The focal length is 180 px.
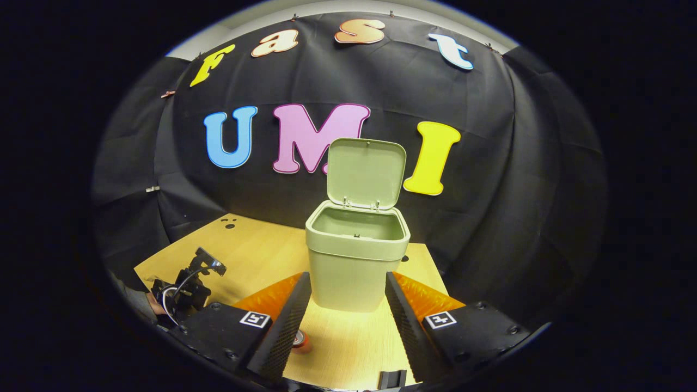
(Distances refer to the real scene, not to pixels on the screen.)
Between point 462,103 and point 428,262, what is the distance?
2.335ft

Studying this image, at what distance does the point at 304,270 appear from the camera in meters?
0.537

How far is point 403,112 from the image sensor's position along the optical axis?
48.7 cm

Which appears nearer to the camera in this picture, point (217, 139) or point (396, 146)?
point (396, 146)

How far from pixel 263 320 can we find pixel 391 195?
16.97 inches

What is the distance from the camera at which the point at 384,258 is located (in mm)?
288

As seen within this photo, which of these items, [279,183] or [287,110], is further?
[279,183]

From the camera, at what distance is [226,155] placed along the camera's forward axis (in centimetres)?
59.8

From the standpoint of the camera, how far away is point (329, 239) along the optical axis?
0.292 meters

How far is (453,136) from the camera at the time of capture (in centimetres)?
48.8

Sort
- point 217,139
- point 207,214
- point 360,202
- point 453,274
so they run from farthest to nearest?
point 207,214 > point 453,274 > point 217,139 > point 360,202

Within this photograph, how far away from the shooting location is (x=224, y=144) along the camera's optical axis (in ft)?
1.880

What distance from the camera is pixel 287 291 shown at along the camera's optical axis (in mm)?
107

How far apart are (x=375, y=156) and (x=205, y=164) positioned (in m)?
0.811

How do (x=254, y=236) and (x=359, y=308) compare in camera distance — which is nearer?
(x=359, y=308)

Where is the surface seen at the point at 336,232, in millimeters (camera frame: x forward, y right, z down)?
(529, -34, 105)

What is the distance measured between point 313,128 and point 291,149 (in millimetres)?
121

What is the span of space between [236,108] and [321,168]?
485mm

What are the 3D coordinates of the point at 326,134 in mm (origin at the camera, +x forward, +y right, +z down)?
(552, -71, -260)

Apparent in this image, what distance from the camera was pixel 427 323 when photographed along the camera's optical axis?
6.1 cm

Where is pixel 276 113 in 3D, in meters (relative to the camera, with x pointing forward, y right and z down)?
(0.524, -0.259, -0.368)

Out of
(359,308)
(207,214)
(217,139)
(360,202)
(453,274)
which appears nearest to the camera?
(359,308)

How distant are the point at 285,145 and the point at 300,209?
0.319m
